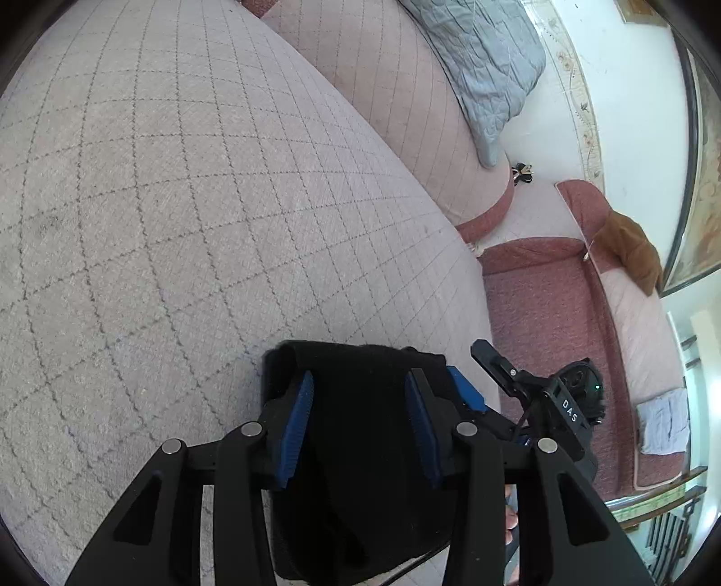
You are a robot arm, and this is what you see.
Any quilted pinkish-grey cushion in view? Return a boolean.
true

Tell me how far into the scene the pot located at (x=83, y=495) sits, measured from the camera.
This photo doesn't show any pot.

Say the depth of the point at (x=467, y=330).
Maybe 0.44m.

